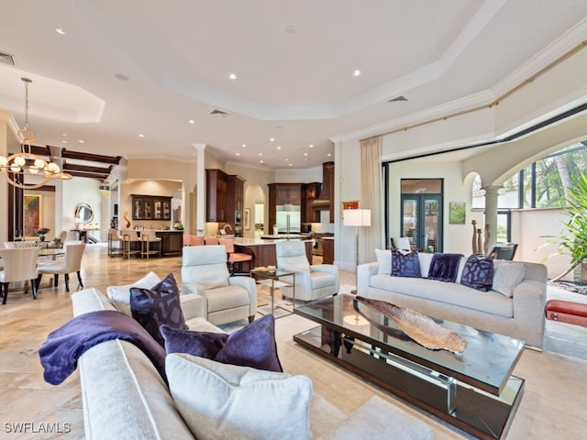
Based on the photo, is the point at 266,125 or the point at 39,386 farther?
the point at 266,125

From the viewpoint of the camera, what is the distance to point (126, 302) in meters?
1.86

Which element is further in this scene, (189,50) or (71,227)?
(71,227)

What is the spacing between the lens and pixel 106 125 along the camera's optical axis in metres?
6.38

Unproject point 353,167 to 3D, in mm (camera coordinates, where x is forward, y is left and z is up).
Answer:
(6992, -1513, 1328)

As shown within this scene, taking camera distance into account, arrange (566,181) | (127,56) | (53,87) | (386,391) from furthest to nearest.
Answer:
(566,181)
(53,87)
(127,56)
(386,391)

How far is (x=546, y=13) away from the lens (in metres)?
2.77

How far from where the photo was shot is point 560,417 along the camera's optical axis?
1.88m

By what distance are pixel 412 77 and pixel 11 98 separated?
7269 millimetres

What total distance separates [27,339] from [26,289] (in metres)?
2.46

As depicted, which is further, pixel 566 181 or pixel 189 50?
pixel 566 181

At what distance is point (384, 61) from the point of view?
159 inches

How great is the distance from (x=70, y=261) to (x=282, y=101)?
15.9ft

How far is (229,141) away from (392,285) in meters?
5.73

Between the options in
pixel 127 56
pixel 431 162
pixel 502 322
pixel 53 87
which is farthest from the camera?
pixel 431 162

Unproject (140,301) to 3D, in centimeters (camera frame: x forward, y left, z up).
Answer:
(177, 97, -52)

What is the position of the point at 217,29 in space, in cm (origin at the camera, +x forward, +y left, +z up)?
(337, 92, 231)

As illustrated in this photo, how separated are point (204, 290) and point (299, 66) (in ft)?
11.3

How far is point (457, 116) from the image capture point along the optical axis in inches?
202

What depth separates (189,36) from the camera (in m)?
3.51

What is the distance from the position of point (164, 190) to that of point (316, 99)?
26.9 feet

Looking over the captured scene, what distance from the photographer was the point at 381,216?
6367 millimetres

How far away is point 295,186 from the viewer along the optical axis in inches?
452
